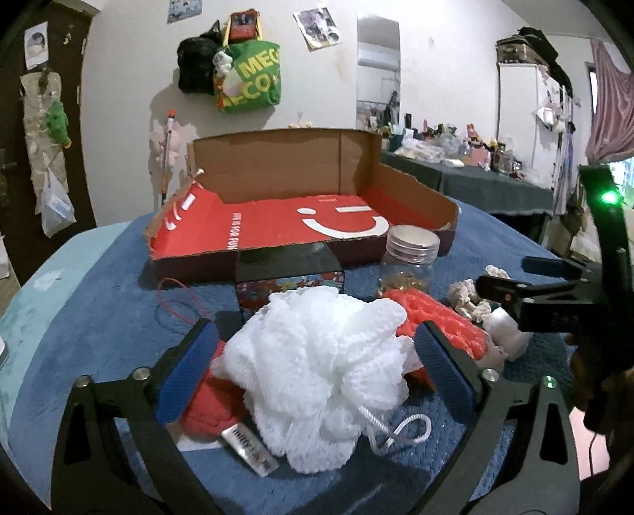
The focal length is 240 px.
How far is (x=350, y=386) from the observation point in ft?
0.28

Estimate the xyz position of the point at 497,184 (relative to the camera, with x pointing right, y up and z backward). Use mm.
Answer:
(859, 318, -880)

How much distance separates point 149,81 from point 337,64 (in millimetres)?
1080

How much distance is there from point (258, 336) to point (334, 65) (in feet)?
4.83

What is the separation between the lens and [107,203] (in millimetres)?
1124

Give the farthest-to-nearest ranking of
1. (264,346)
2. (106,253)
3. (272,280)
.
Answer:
1. (106,253)
2. (272,280)
3. (264,346)

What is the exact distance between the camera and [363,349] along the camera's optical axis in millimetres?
91

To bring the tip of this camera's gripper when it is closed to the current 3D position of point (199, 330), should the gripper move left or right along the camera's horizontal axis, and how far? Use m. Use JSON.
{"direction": "left", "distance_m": 0.049}

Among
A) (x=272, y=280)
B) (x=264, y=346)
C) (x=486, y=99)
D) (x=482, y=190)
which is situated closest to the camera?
(x=264, y=346)

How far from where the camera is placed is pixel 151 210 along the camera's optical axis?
4.059ft

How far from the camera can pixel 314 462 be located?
0.08m

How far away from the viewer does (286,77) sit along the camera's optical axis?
1.07 m

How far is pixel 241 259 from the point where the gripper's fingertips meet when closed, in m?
0.07

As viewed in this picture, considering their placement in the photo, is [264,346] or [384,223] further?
[384,223]

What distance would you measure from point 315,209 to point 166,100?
1237mm

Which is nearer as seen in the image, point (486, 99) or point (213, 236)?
point (213, 236)

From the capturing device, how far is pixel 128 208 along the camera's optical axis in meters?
1.19

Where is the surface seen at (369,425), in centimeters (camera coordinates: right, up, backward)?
(2.3, -7.3, -8.3)

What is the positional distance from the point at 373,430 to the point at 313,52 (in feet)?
4.96

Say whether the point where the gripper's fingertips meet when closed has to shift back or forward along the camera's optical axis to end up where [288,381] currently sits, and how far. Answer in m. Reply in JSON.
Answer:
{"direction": "back", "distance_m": 0.046}

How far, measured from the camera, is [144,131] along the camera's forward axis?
3.309 feet

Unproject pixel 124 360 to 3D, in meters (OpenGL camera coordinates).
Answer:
(-0.154, -0.087, -0.139)

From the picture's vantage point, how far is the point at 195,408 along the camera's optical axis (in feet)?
0.31

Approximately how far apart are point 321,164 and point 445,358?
0.44m

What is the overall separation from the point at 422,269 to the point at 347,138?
36.5 centimetres

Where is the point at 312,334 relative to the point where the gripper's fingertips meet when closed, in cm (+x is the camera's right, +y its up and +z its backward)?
(-0.1, 0.2, 3.7)
